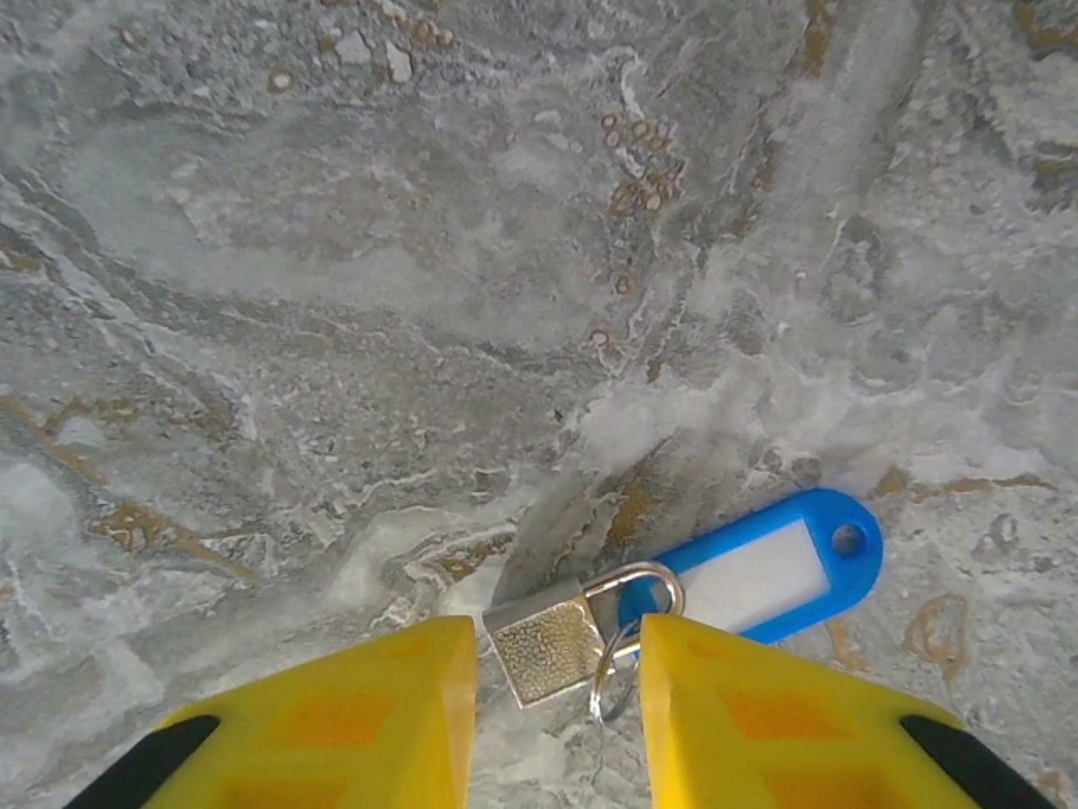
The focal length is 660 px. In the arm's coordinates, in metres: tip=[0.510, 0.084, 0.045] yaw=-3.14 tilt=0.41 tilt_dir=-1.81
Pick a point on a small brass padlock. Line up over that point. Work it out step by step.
Small brass padlock: at (548, 641)
Spot straight below the gripper: (543, 604)
Gap right in the picture ≈ 0.001 m
Gap up in the picture ≈ -0.007 m
Picture right, in the arm's axes = (cos(yaw), sin(yaw)) = (cos(-3.14), sin(-3.14)) = (-1.000, -0.002)
Picture up, in the arm's axes = (-sin(yaw), cos(yaw)) = (0.002, -1.000)
Move = gap right × picture right + gap up × picture up = 0.001 × (-1.000, -0.002) + (-0.007) × (0.002, -1.000) = (-0.001, 0.007) m
Goal = tip + move = (0.510, 0.084) + (-0.001, 0.007) = (0.509, 0.091) m
Distance to move = √((-0.001)² + 0.007²) = 0.007 m
Lined up to begin with (within 0.02 m)? 0.007 < 0.02, so yes
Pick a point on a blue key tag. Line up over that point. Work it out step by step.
Blue key tag: at (795, 563)
Spot straight below the gripper: (543, 604)
Gap right in the picture ≈ 0.046 m
Gap up in the picture ≈ 0.006 m
Picture right, in the arm's axes = (cos(yaw), sin(yaw)) = (cos(-3.14), sin(-3.14)) = (-1.000, -0.002)
Picture up, in the arm's axes = (-sin(yaw), cos(yaw)) = (0.002, -1.000)
Move = gap right × picture right + gap up × picture up = 0.046 × (-1.000, -0.002) + 0.006 × (0.002, -1.000) = (-0.046, -0.006) m
Goal = tip + move = (0.510, 0.084) + (-0.046, -0.006) = (0.464, 0.078) m
Distance to move = √((-0.046)² + (-0.006)²) = 0.046 m
Lined up to begin with (within 0.02 m)? 0.046 ≥ 0.02, so no
